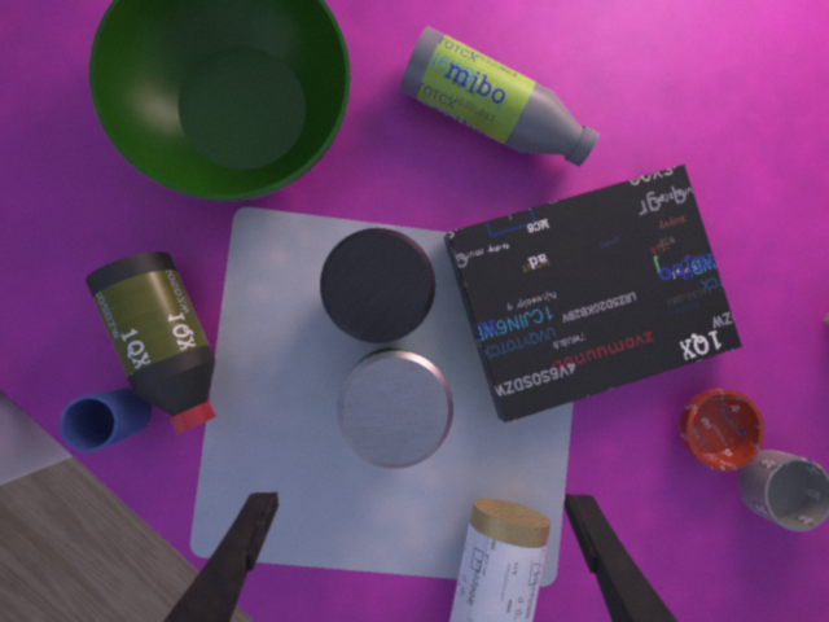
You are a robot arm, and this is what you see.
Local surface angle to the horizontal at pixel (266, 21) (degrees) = 48
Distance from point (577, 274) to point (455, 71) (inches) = 7.3
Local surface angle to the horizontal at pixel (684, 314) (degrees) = 0
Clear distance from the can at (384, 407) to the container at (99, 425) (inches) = 6.1
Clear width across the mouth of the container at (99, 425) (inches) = 1.4
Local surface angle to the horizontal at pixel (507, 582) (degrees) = 6
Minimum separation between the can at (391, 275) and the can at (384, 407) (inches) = 0.2
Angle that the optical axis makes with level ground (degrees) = 85
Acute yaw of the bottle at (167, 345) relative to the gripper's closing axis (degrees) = 66
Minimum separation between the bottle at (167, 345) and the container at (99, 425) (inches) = 0.3
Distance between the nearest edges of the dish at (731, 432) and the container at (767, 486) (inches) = 0.5
